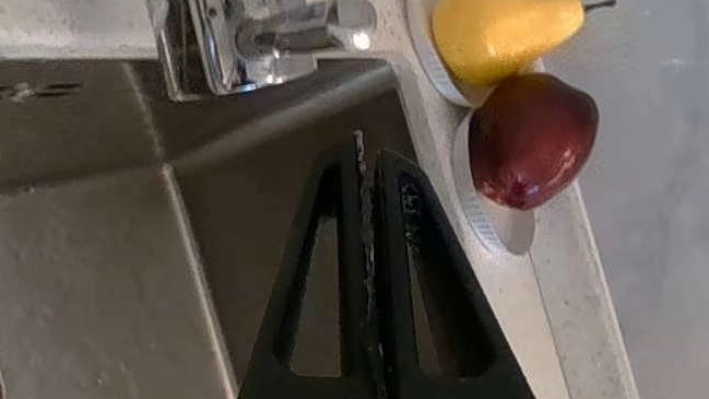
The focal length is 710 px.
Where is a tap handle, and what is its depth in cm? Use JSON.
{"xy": [320, 25], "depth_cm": 19.4}
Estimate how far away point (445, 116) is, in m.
0.46
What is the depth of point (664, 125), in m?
0.48
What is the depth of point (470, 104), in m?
0.47
